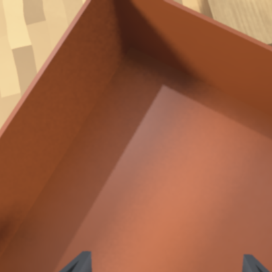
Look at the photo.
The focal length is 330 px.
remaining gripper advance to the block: 13.7 centimeters
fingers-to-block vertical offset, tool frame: up: 12.6 centimeters
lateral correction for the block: right
